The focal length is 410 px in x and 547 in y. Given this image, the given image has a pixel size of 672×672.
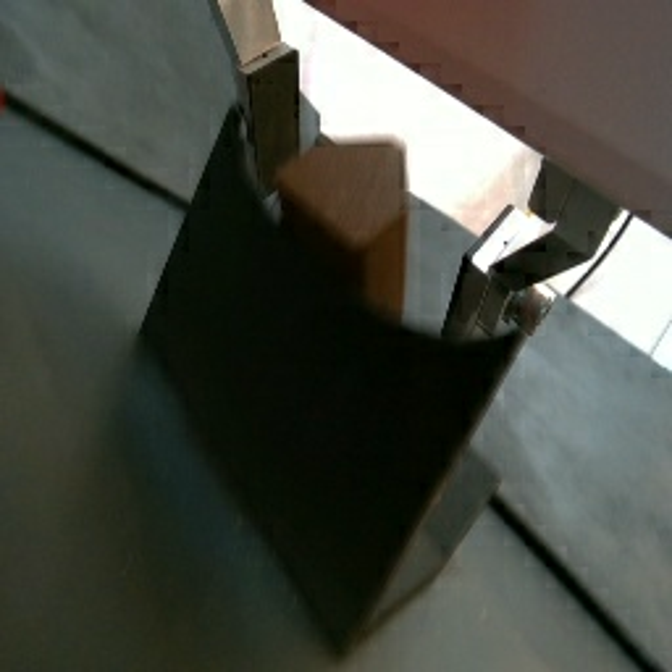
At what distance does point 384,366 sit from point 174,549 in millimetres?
60

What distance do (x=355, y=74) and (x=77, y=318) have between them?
2.258 feet

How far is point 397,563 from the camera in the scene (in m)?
0.100

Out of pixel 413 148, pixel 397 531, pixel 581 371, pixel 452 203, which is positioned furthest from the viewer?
pixel 413 148

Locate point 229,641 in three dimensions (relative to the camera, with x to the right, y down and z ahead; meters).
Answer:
(-0.021, 0.048, 0.085)

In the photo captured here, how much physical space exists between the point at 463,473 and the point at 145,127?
0.333 meters

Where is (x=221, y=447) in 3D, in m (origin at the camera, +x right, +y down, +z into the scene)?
(-0.034, 0.026, 0.133)

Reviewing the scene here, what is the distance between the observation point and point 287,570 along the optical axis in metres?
0.113

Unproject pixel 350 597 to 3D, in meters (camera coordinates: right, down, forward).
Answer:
(0.006, 0.049, 0.103)

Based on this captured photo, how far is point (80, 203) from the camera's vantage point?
0.743 feet

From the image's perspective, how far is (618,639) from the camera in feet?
0.806

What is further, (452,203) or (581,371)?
(452,203)

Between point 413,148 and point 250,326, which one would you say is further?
point 413,148

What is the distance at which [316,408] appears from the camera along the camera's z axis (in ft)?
0.379

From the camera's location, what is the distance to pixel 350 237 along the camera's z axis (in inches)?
4.38

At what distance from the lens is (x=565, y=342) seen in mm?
372

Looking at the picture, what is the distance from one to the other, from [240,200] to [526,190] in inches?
19.75

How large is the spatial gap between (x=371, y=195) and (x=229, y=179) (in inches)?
2.16

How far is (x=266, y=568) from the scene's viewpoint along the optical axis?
0.108 meters

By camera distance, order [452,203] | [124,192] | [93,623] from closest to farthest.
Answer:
1. [93,623]
2. [124,192]
3. [452,203]

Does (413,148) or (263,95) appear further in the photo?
(413,148)

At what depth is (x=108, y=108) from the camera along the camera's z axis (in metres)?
0.326

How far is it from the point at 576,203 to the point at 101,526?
113 millimetres
